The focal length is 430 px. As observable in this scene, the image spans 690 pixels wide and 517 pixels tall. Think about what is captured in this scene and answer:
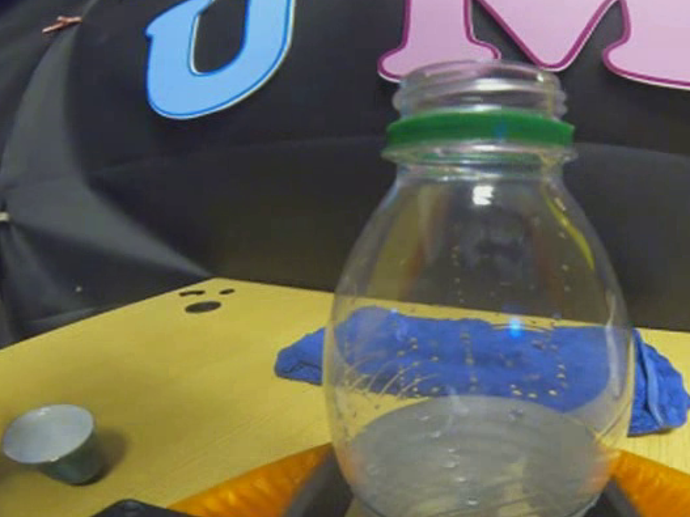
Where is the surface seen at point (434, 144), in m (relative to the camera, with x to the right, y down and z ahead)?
(0.017, -0.026, 0.079)

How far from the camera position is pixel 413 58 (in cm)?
37.6

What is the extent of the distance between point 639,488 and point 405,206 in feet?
0.36

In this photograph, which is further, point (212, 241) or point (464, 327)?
point (212, 241)

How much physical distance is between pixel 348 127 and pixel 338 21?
14.7cm

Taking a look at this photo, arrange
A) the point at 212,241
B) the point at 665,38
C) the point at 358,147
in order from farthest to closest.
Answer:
the point at 212,241
the point at 358,147
the point at 665,38

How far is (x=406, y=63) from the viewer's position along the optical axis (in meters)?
0.38

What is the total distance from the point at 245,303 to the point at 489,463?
53.1 cm

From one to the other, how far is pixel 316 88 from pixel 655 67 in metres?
0.35

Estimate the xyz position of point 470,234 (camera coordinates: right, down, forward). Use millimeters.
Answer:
(23, -5, 75)

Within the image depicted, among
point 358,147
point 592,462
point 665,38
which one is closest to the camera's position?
point 592,462

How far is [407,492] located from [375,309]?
0.160 ft

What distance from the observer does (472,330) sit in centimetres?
7.2

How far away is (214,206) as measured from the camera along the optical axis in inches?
23.95

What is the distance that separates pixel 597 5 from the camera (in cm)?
26.6

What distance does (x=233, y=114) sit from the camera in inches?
20.18

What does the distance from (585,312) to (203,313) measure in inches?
21.25

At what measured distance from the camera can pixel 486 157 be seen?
7.6 centimetres

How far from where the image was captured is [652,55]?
0.847 ft

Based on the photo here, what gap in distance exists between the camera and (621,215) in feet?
1.09

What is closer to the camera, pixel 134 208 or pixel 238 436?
pixel 238 436

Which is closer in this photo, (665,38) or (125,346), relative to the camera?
(665,38)

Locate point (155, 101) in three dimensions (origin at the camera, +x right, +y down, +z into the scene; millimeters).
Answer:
(-319, -281, 571)
